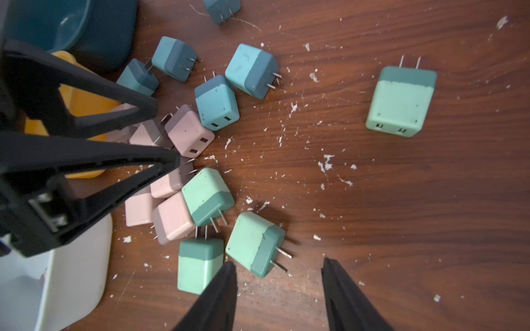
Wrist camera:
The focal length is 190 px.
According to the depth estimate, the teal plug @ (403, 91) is 16.0 cm from the camera.
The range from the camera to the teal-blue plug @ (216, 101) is 22.2 cm.
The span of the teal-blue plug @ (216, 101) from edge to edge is 4.8 cm.
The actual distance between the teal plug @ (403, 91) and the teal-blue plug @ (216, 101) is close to 19.2 cm.
